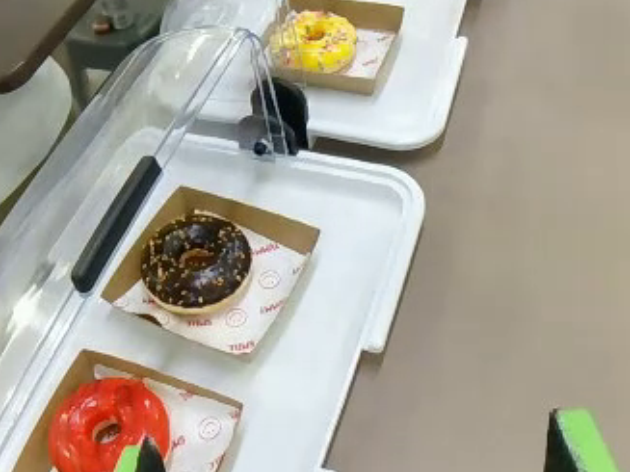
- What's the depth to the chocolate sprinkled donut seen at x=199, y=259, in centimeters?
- About 57.0 centimeters.
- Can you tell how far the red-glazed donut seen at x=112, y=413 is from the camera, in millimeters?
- About 486 millimeters.
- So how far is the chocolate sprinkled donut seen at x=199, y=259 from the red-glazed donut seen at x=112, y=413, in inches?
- About 5.9 inches.
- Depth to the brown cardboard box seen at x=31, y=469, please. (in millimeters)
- About 477 millimeters.
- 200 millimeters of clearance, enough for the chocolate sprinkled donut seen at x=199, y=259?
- Yes.
